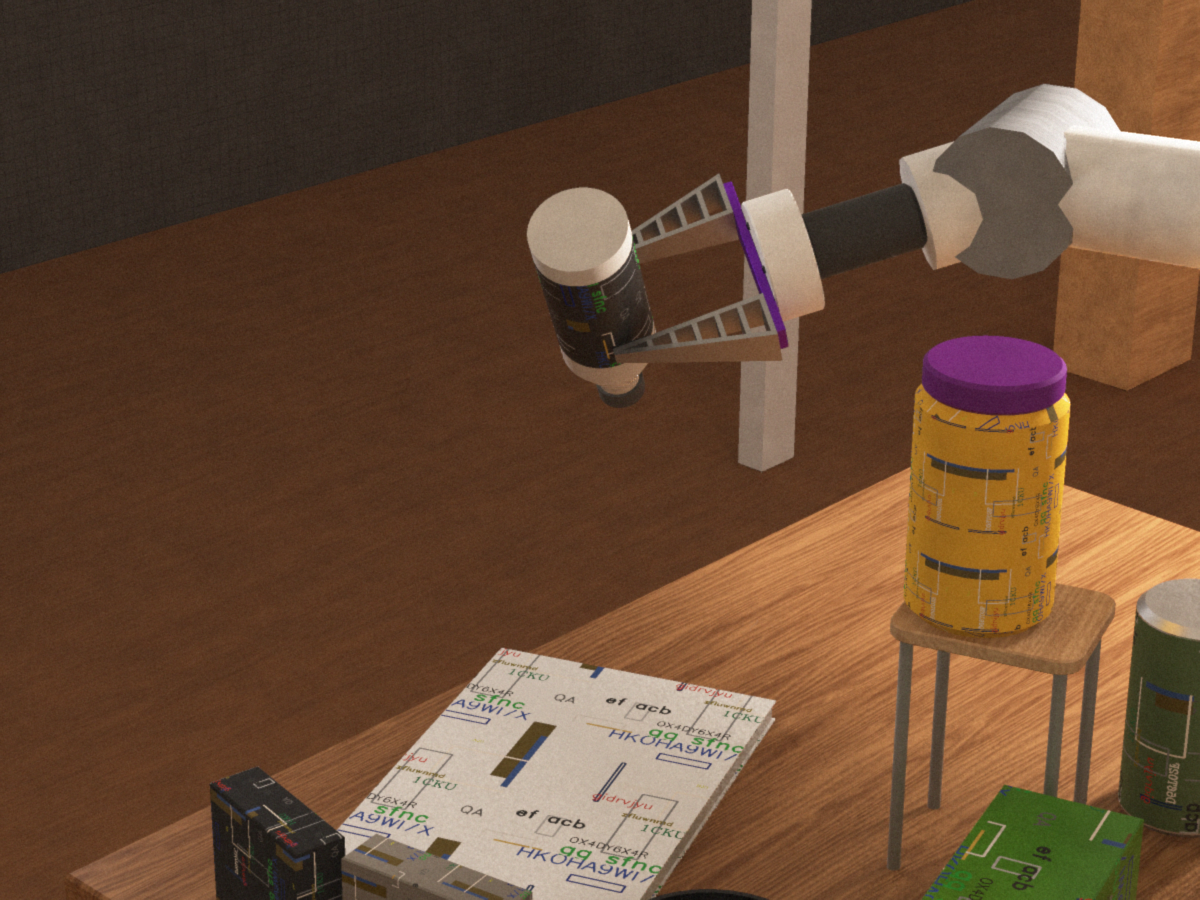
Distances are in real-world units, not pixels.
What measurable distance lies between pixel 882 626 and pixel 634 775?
0.816ft

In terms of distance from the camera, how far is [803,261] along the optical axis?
1.632 m

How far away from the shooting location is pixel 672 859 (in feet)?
4.601

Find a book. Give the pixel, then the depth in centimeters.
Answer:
(566, 777), 146.1 centimeters

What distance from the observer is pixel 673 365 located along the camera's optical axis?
424.8cm

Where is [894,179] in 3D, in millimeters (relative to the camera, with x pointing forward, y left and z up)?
(5092, -545, 501)

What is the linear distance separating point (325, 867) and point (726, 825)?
0.802 ft

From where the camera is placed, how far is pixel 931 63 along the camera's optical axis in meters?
5.807

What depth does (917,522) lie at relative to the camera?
4.358 feet

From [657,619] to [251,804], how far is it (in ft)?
1.301

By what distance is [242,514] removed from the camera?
3.744m

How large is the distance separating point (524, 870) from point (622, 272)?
0.388m

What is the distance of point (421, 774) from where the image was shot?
4.800 feet

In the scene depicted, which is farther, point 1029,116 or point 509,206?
point 509,206

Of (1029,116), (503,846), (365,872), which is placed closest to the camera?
(365,872)

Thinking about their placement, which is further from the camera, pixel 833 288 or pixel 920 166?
pixel 833 288

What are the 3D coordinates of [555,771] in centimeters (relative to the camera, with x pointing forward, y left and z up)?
(146.7, 2.4, -17.1)

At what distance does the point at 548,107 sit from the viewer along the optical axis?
17.742 feet

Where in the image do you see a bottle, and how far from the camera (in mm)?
(592,287), 1595 mm
